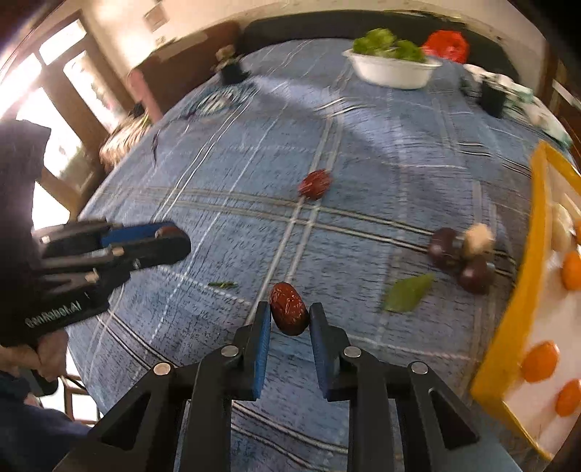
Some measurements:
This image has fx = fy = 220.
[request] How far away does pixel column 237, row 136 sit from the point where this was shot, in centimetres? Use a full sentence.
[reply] The range from the camera to pixel column 237, row 136 is 25.3 cm.
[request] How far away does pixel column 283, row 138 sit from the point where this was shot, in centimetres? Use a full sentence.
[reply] The range from the camera to pixel column 283, row 138 is 22.9 cm.
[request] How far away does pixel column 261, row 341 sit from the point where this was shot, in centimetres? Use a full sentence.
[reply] The range from the camera to pixel column 261, row 341 is 8.8 cm.
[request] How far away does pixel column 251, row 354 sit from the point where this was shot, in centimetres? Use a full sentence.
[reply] The range from the camera to pixel column 251, row 354 is 7.8 cm.
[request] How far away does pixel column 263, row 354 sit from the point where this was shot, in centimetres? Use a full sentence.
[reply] The range from the camera to pixel column 263, row 354 is 8.6 cm.
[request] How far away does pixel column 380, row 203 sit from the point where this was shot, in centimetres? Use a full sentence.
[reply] The range from the camera to pixel column 380, row 203 is 16.6 cm.
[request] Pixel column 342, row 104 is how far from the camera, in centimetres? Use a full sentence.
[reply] The estimated depth of pixel column 342, row 104 from the camera is 21.1 cm.
